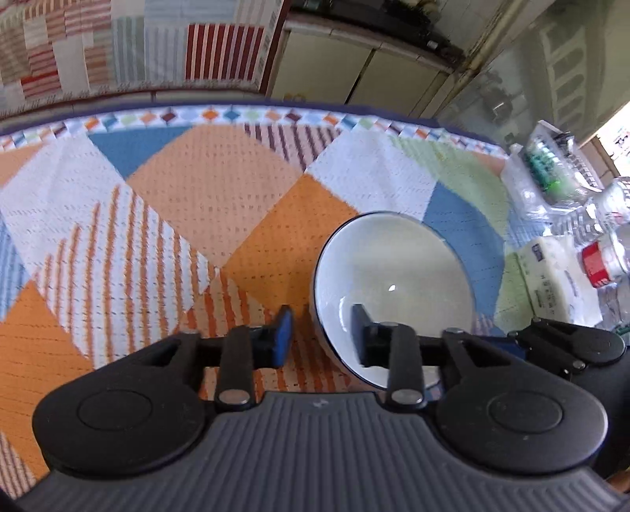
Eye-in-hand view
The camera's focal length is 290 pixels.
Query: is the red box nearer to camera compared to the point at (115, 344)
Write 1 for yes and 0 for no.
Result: I can't see the red box here.
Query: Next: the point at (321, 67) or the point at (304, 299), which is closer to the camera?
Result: Closer: the point at (304, 299)
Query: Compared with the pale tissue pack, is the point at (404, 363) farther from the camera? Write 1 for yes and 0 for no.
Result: 0
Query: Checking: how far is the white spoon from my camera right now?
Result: No white spoon in view, so I can't say.
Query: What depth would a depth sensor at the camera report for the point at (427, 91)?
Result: 113.0 cm or so.
